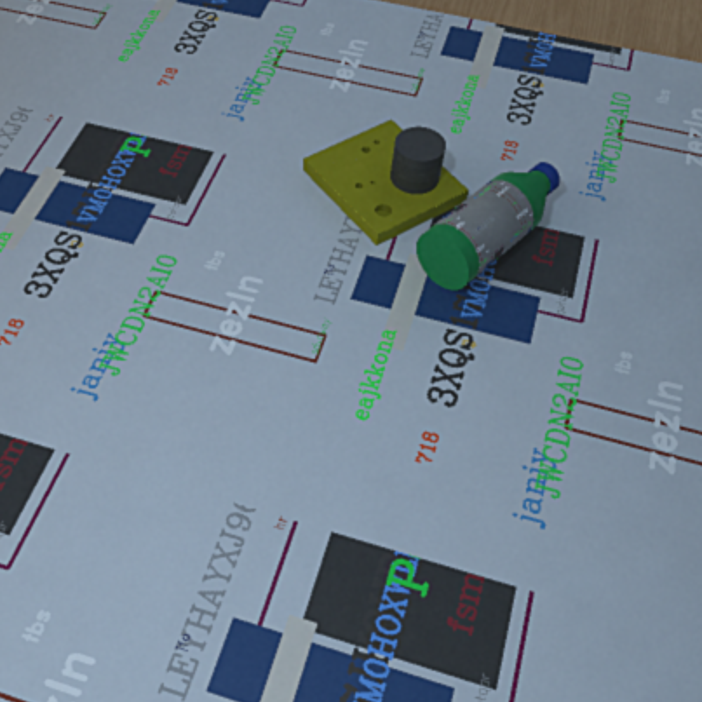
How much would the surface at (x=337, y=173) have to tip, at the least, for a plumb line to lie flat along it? 90 deg.
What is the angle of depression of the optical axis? 52 deg.
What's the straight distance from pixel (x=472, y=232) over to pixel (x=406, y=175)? 4.3 inches.
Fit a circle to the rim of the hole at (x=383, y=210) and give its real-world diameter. 0.7 inches.
